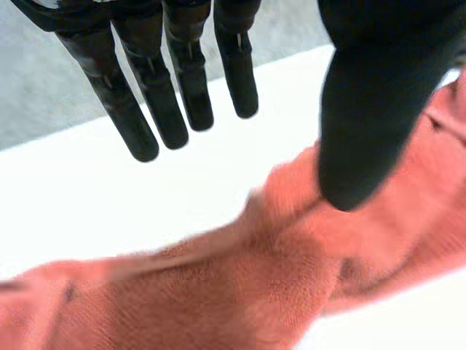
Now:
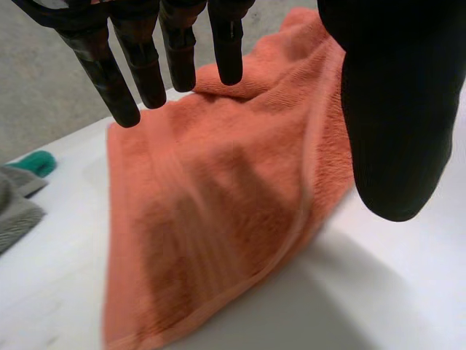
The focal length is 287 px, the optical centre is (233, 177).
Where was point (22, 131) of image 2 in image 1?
out of view
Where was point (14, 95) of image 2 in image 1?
out of view
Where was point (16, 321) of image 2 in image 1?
out of view
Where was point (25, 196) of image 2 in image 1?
out of view
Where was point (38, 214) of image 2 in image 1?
out of view
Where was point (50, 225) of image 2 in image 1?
out of view
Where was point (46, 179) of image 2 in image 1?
out of view
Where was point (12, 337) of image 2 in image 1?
out of view
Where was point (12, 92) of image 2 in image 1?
out of view
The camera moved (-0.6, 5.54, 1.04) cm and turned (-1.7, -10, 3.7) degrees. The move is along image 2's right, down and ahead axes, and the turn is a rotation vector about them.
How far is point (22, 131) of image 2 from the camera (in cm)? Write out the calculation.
Match in image 1: out of view, so can't triangulate
Depth ≈ 61.3 cm
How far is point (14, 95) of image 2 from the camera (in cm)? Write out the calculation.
Match in image 1: out of view, so can't triangulate
Depth ≈ 58.1 cm
